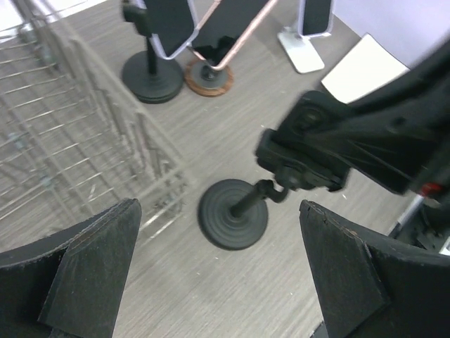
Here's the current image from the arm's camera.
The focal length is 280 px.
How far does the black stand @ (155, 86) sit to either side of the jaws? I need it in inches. Left by 4.6 in.
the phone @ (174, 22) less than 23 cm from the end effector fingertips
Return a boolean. False
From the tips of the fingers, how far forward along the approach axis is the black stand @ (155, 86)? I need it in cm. 34.2 cm.
